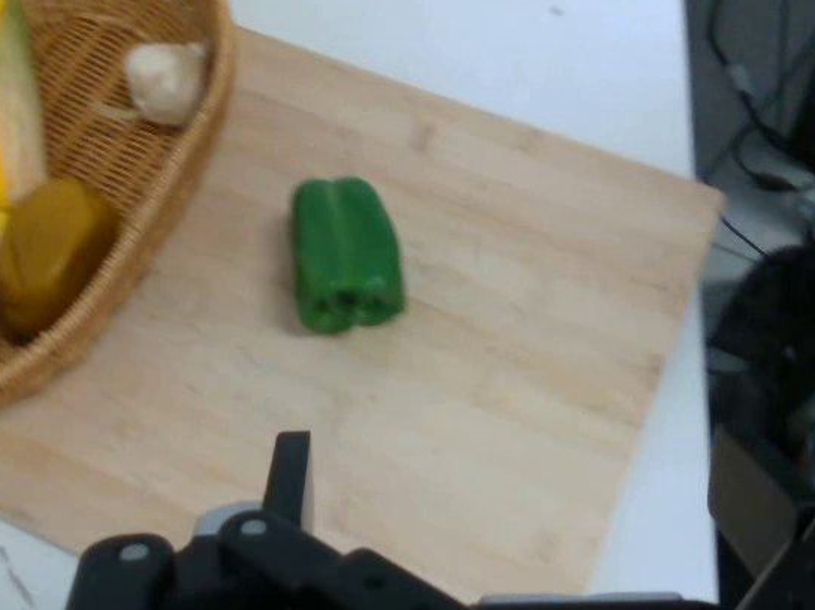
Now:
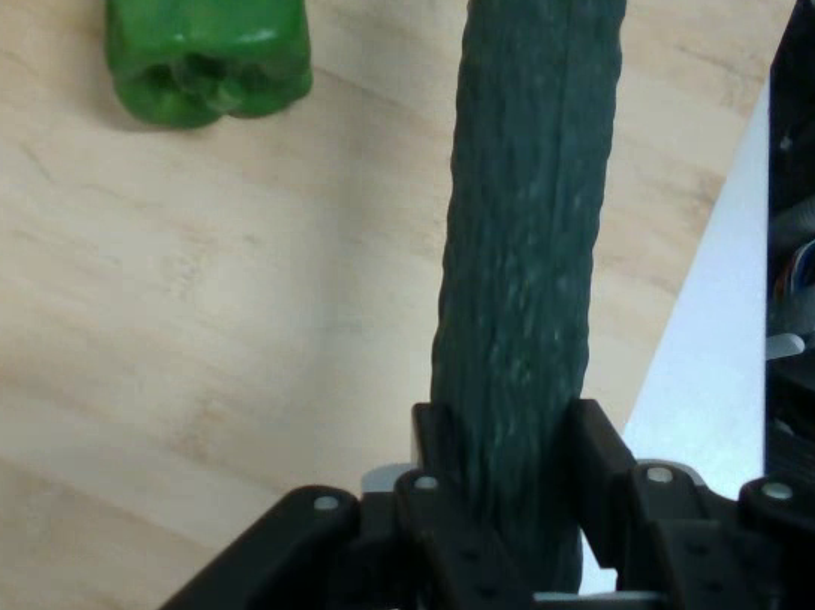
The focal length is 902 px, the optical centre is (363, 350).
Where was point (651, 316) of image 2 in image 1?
[622, 441]
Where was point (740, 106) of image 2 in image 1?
[673, 313]
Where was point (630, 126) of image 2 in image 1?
[603, 326]
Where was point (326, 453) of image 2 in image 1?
[417, 525]
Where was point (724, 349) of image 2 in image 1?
[675, 463]
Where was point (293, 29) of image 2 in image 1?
[393, 275]
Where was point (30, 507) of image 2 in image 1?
hidden
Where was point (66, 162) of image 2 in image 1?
[264, 355]
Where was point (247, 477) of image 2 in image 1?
[369, 540]
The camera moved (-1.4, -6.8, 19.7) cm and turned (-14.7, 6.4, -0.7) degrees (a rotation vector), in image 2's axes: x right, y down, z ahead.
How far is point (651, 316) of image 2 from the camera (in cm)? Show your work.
Match in image 1: (622, 441)
Lens distortion: small
With the camera's turn undone = (622, 441) rotated by (14.7, -6.4, 0.7) degrees = (517, 211)
Shift in x = 517 - 651 = -134 px
Pixels from centre = 517 - 363 = 154 px
Depth = (focal length × move right - pixels from centre × move ahead) / shift = (902 × (-1.4) - 154 × 19.7) / (-134) = (-1262.8 - 3033.8) / (-134) = -4296.6 / (-134) = 32.1 cm
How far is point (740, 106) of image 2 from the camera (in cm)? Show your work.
Match in image 1: (673, 313)
Lens distortion: small
With the camera's turn undone = (673, 313) rotated by (14.7, -6.4, 0.7) degrees = (576, 82)
Shift in x = 576 - 740 = -164 px
Pixels from centre = 576 - 363 = 213 px
Depth = (focal length × move right - pixels from centre × move ahead) / shift = (902 × (-1.4) - 213 × 19.7) / (-164) = (-1262.8 - 4196.1) / (-164) = -5458.9 / (-164) = 33.3 cm
